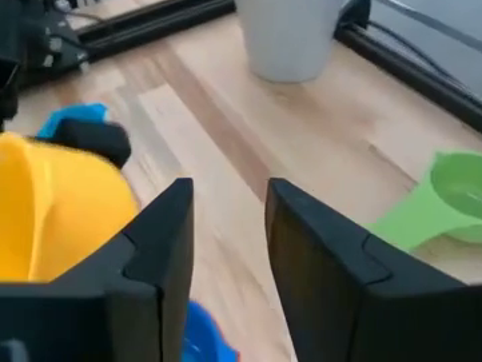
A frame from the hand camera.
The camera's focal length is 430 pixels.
The TCP must translate sideways to align with the green cup, by 228 millimetres right.
Looking through the camera, the green cup is about 362 millimetres away.
